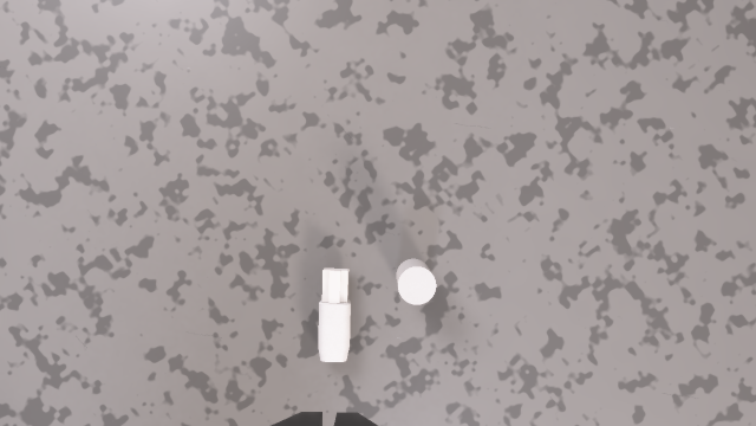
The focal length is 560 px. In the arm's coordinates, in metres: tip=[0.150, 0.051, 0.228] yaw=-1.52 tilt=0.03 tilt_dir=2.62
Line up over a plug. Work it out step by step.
Plug: pixel (334, 316)
Going straight down, the gripper lands at: (355, 314)
Offset right in the image ≈ -0.009 m
Offset up in the image ≈ 0.001 m
Image right, in the arm's axes = (cos(yaw), sin(yaw)) = (cos(-1.52), sin(-1.52)) = (0.051, -0.999)
Image up, in the arm's axes = (-sin(yaw), cos(yaw)) = (0.999, 0.051)
Move = offset right · image right + offset up · image up = -0.009 · (0.051, -0.999) + 0.001 · (0.999, 0.051) = (0.001, 0.009) m
New position = tip + move = (0.150, 0.051) + (0.001, 0.009) = (0.151, 0.060) m
Length of the move = √(0.001² + 0.009²) = 0.009 m
Lined up before the move (within 0.02 m)? 0.009 < 0.02, so yes
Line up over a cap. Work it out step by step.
Cap: pixel (415, 282)
Going straight down, the gripper lands at: (355, 314)
Offset right in the image ≈ 0.026 m
Offset up in the image ≈ 0.021 m
Image right, in the arm's axes = (cos(yaw), sin(yaw)) = (cos(-1.52), sin(-1.52)) = (0.051, -0.999)
Image up, in the arm's axes = (-sin(yaw), cos(yaw)) = (0.999, 0.051)
Move = offset right · image right + offset up · image up = 0.026 · (0.051, -0.999) + 0.021 · (0.999, 0.051) = (0.022, -0.025) m
New position = tip + move = (0.150, 0.051) + (0.022, -0.025) = (0.172, 0.026) m
Length of the move = √(0.022² + (-0.025)²) = 0.033 m
Lined up before the move (within 0.02 m)? 0.033 ≥ 0.02, so no
